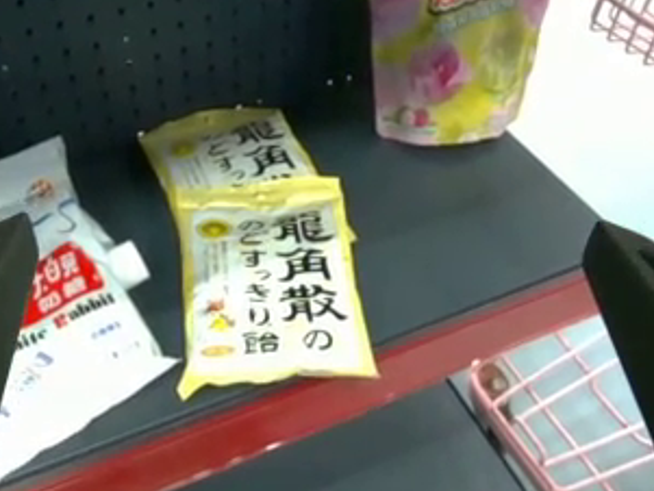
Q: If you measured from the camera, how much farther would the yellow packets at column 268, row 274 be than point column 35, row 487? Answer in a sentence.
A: Compared with point column 35, row 487, the yellow packets at column 268, row 274 is farther from the lens by 9.5 centimetres.
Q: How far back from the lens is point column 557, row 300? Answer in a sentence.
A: From the viewpoint of this photo, point column 557, row 300 is 57.2 centimetres away.
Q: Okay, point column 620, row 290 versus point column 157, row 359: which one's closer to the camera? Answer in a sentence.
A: Looking at point column 620, row 290 and point column 157, row 359, what sits nearer the lens is point column 620, row 290.
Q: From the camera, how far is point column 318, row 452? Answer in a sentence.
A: Seen from the camera, point column 318, row 452 lies at a depth of 85.7 centimetres.
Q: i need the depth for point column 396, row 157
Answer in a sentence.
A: The z-distance from the camera to point column 396, row 157 is 65.3 centimetres.
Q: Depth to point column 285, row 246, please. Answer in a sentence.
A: In this image, the depth of point column 285, row 246 is roughly 53.5 centimetres.
